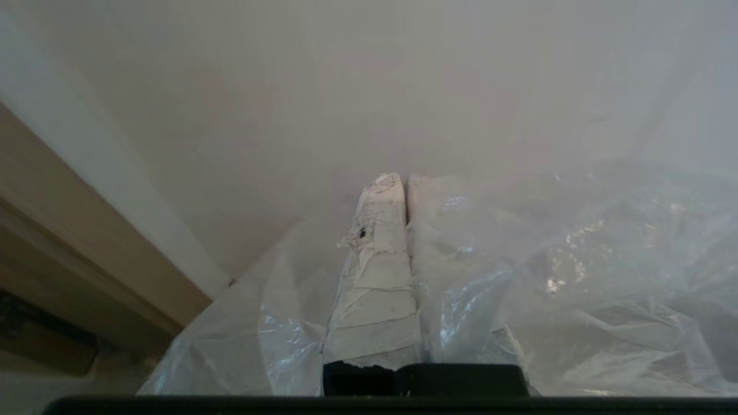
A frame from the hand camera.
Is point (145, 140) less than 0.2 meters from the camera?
No.
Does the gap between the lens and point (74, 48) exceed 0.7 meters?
No.
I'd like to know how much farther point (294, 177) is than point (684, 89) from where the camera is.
0.161 meters.
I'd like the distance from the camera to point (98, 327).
0.635 meters.
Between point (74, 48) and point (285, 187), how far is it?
0.283 meters.
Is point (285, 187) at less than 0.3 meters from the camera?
No.
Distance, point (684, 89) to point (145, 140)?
0.631 meters.
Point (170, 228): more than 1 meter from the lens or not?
No.
